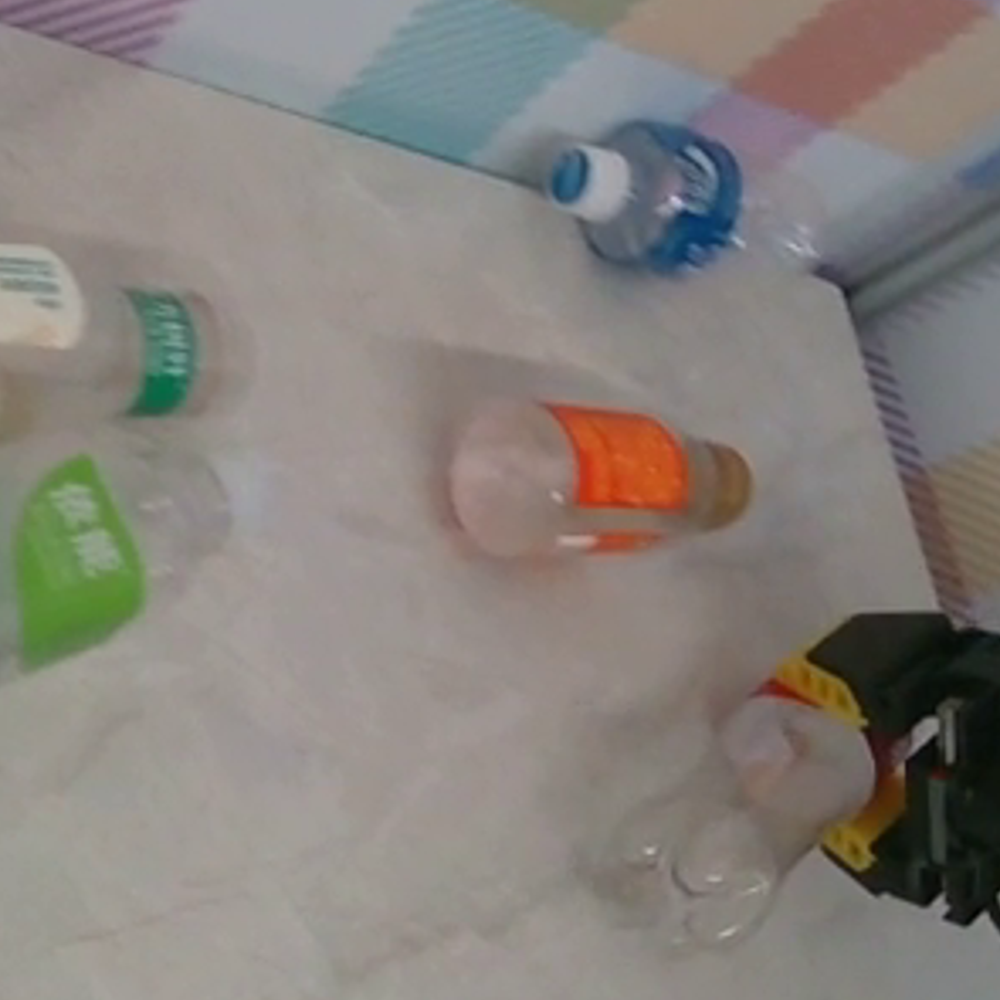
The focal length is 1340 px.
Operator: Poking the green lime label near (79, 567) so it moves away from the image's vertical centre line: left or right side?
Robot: right
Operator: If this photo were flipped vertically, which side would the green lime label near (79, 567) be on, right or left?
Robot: left
